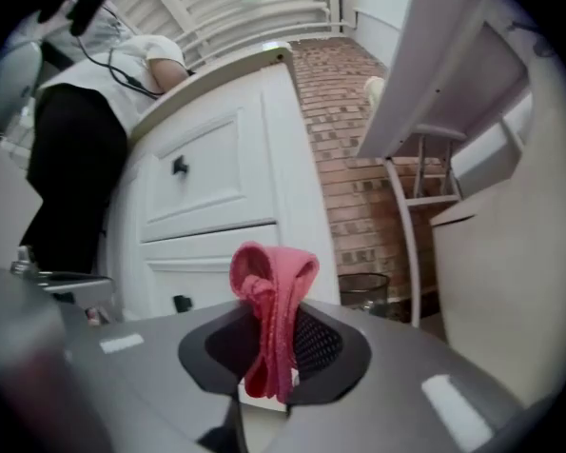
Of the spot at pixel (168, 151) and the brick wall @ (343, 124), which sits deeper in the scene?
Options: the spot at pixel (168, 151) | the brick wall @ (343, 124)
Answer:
the brick wall @ (343, 124)
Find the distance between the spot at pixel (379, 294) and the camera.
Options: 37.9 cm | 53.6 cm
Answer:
37.9 cm
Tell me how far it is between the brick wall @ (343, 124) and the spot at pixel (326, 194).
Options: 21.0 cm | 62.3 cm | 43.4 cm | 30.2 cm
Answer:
43.4 cm
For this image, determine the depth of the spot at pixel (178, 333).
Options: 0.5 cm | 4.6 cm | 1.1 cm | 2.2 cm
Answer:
4.6 cm
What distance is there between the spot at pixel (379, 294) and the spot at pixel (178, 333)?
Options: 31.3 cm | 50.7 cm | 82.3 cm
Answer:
50.7 cm
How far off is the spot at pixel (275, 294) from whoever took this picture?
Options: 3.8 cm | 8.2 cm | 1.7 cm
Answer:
8.2 cm
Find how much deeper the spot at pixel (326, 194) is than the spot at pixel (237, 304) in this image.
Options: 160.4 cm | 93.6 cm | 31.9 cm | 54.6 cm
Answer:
54.6 cm
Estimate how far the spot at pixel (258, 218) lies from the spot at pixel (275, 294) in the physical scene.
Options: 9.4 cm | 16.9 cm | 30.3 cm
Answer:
9.4 cm
